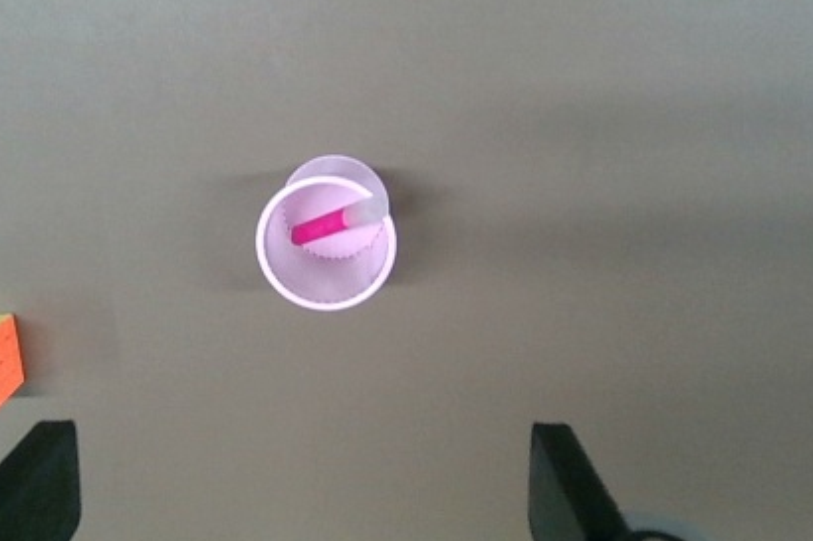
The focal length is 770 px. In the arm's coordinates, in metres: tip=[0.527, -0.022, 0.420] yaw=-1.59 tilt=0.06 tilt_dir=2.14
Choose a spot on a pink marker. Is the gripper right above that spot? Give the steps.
Pink marker: at (363, 213)
Going straight down, the gripper lands at: (368, 206)
Gap right in the picture: about -0.005 m
Gap up in the picture: about -0.008 m
Picture right, in the arm's axes = (cos(yaw), sin(yaw)) = (cos(-1.59), sin(-1.59)) = (-0.019, -1.000)
Picture up, in the arm's axes = (-sin(yaw), cos(yaw)) = (1.000, -0.019)
Move = gap right * picture right + gap up * picture up = -0.005 * (-0.019, -1.000) + (-0.008) * (1.000, -0.019) = (-0.008, 0.005) m
New position = tip + move = (0.527, -0.022) + (-0.008, 0.005) = (0.519, -0.017) m
Distance to move = sqrt((-0.008)^2 + 0.005^2) = 0.009 m
Lined up (within 0.02 m)? 0.009 < 0.02, so yes
